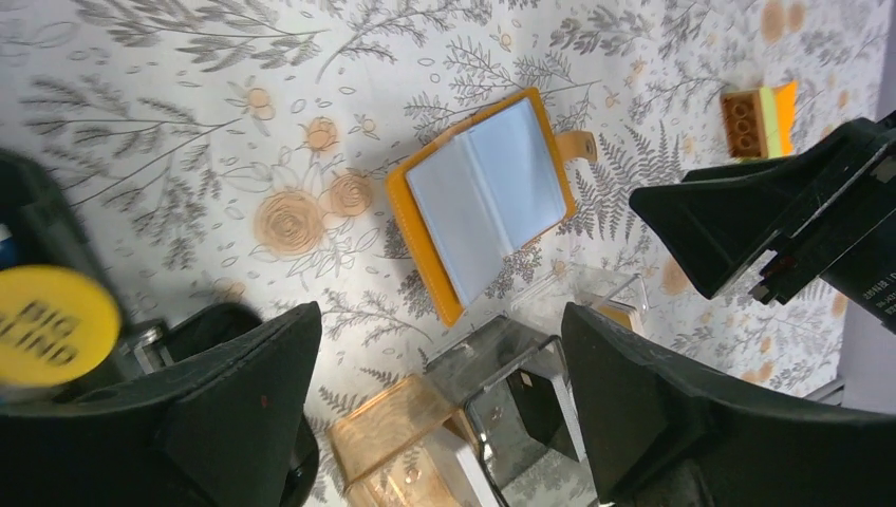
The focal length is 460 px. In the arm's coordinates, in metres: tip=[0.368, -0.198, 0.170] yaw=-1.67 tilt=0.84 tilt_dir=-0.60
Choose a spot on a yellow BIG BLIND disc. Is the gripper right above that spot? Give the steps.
Yellow BIG BLIND disc: pixel (60, 319)
Where the gripper would land: (328, 253)
Error right in the picture: about -0.120 m
Error up in the picture: about -0.011 m
Picture right, in the arm's axes = (cos(yaw), sin(yaw)) = (cos(-1.67), sin(-1.67)) = (-0.099, -0.995)
Picture up, in the arm's axes = (-sin(yaw), cos(yaw)) = (0.995, -0.099)
Move = error right * picture right + error up * picture up = -0.120 * (-0.099, -0.995) + (-0.011) * (0.995, -0.099) = (0.001, 0.120) m
Goal = tip + move = (0.368, -0.198) + (0.001, 0.120) = (0.369, -0.078) m
Distance to move = sqrt(0.001^2 + 0.120^2) = 0.120 m
Lined up (within 0.02 m)? 0.120 >= 0.02, so no
